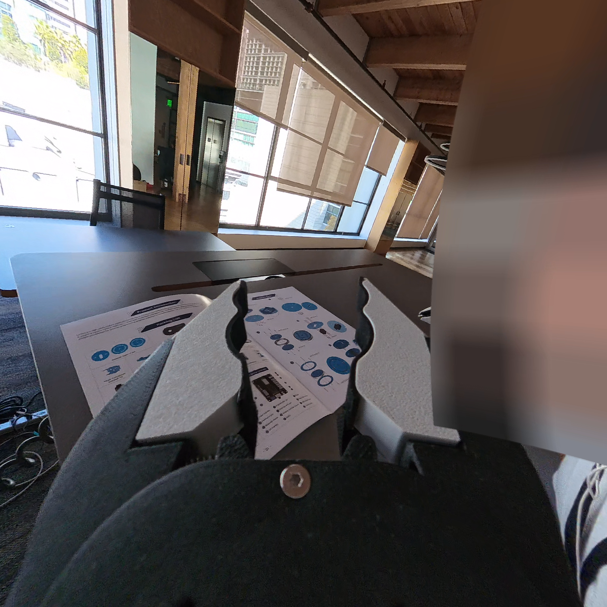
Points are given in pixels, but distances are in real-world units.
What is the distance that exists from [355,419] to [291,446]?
21.8cm

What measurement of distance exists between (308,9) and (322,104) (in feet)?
4.532

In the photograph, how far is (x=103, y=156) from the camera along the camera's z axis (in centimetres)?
265.4

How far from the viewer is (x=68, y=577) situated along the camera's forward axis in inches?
1.56

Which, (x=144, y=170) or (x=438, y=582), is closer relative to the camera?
(x=438, y=582)

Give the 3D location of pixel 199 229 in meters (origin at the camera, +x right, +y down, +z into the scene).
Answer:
(-1.253, -0.893, 3.081)

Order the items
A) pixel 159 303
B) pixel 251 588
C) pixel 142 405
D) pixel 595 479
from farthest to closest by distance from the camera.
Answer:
pixel 159 303
pixel 595 479
pixel 142 405
pixel 251 588

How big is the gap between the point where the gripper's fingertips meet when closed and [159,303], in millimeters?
307

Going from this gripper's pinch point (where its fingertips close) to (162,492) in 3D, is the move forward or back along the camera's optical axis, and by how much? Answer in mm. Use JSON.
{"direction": "back", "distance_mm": 104}

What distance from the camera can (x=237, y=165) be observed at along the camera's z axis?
3731 mm

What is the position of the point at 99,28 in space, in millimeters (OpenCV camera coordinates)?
(-1783, -2395, 2222)

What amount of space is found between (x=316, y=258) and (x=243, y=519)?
0.866m

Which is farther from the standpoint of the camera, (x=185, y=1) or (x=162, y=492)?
(x=185, y=1)

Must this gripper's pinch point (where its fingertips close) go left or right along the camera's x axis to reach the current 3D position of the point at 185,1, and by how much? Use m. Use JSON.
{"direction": "left", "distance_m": 1.002}

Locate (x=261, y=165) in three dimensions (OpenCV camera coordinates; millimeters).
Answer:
(-665, -2179, 4013)

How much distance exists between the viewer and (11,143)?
2.219 meters

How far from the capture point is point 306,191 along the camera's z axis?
15.415 feet

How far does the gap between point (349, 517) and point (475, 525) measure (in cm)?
2.2

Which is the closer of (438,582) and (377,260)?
(438,582)

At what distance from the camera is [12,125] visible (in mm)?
2174

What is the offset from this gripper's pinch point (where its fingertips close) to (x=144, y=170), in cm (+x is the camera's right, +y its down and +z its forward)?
(-149.7, -123.8, 225.2)

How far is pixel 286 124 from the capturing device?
3.753 metres

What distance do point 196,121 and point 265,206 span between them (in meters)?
1.948

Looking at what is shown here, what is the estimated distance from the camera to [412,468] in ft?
0.190

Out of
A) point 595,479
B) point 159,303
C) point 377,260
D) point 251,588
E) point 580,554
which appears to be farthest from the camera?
point 377,260

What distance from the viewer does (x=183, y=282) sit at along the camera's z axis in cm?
48.8

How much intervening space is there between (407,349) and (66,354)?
35.3 centimetres
